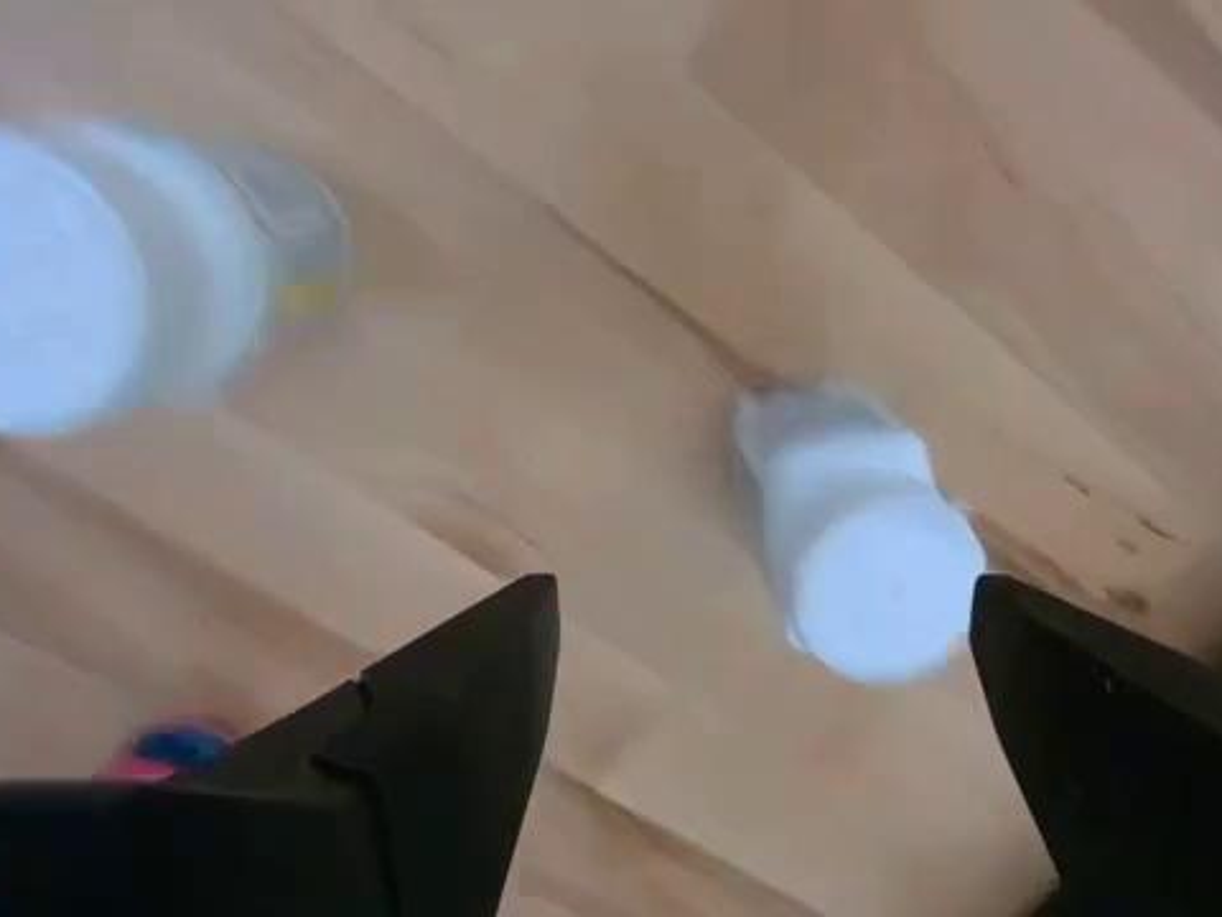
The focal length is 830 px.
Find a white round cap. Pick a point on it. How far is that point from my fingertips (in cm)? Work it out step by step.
Where the fingertips would meet: at (775, 607), depth ~ 10.9 cm
White round cap: at (21, 317), depth ~ 11.7 cm
Ahead = object depth - fingertip depth = 11.7 - 10.9 = 0.8 cm
Right of the fingertips ~ -10.6 cm
Down from the fingertips ~ -4.0 cm
Distance = sqrt(ahead**2 + right**2 + down**2) = sqrt(0.8**2 + (-10.6)**2 + (-4.0)**2) = 11.4 cm
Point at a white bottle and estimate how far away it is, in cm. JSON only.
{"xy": [105, 245], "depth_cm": 11.6}
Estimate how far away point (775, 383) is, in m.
0.230
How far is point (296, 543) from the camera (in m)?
0.229
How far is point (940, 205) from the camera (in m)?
0.220
